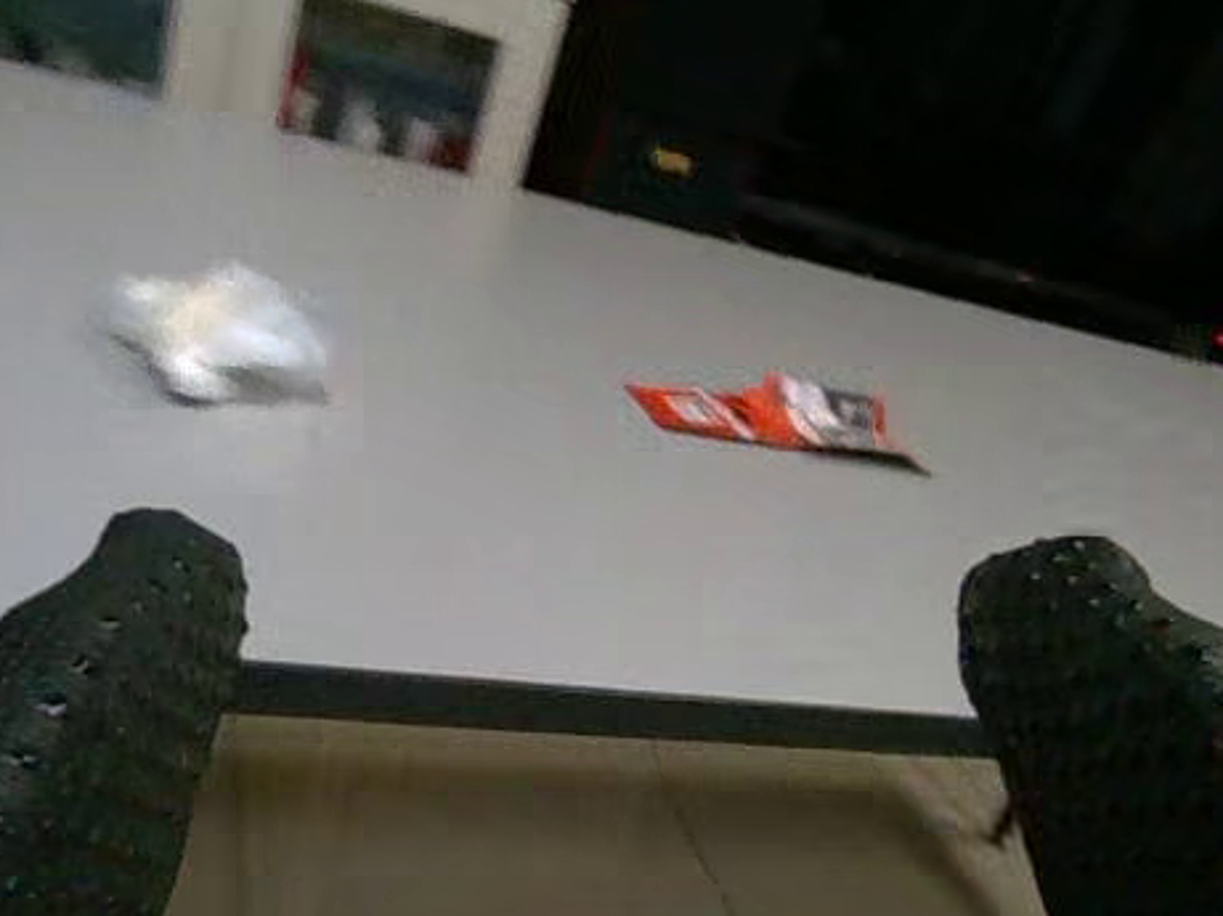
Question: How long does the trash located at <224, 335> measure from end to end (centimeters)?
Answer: 7.3 cm.

